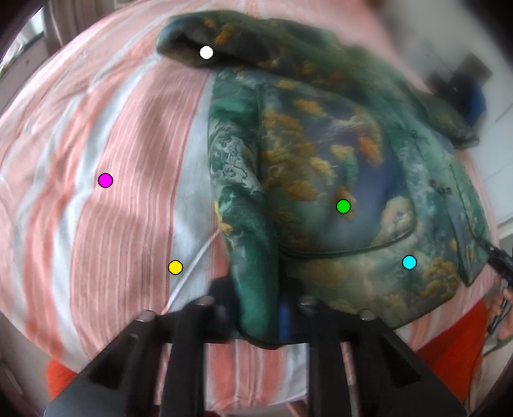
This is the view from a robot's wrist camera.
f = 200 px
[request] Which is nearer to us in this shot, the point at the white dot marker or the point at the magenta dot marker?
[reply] Of the two, the point at the white dot marker and the point at the magenta dot marker, the one nearest the camera is the point at the magenta dot marker.
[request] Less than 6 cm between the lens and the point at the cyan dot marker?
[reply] No
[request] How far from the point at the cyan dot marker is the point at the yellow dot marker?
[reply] Measured point to point, the point at the yellow dot marker and the point at the cyan dot marker are 17.9 cm apart.
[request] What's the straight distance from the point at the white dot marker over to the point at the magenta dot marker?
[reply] The distance separating the point at the white dot marker and the point at the magenta dot marker is roughly 18.5 cm.
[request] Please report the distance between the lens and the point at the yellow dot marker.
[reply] From the viewpoint of this photo, the point at the yellow dot marker is 11.5 cm away.
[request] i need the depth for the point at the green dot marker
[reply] The distance from the camera to the point at the green dot marker is 13.0 cm.
